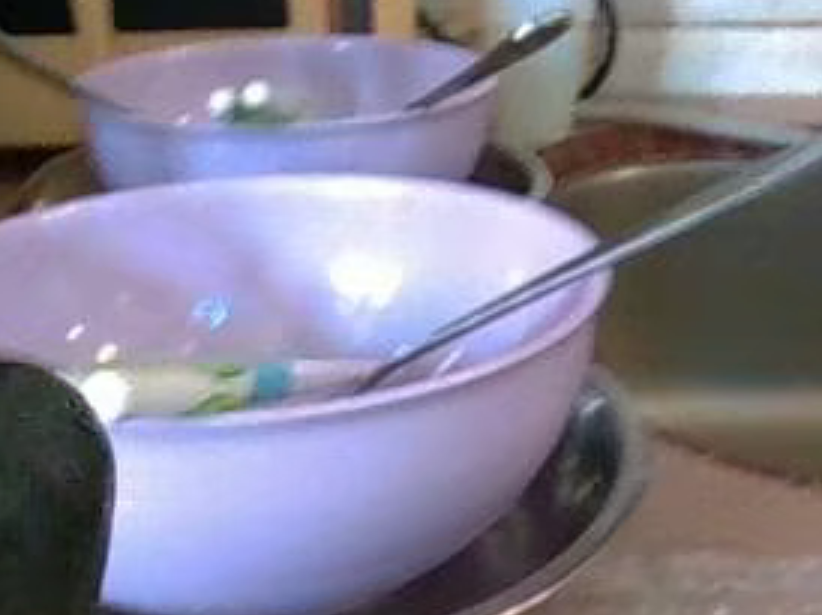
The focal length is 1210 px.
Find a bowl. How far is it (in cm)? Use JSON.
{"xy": [352, 82], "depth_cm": 46.9}
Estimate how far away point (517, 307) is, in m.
0.246
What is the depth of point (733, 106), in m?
0.631
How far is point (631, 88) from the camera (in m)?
0.649
